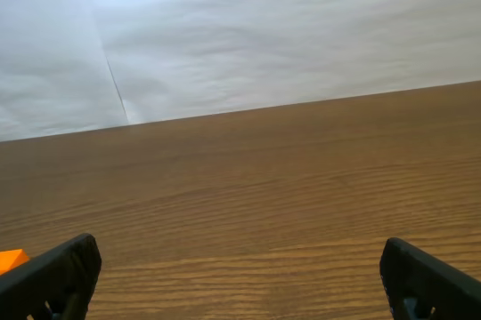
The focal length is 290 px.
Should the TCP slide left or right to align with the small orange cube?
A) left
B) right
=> A
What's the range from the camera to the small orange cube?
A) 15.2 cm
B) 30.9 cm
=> B
